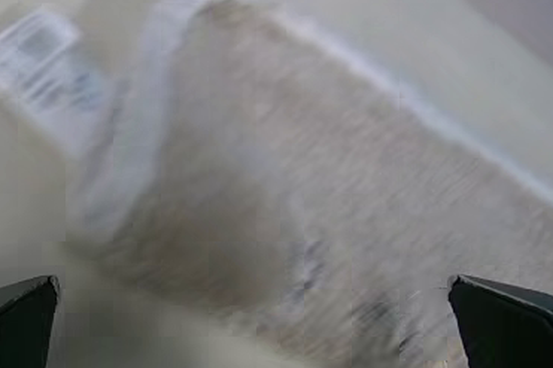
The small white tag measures 3.0 centimetres across.
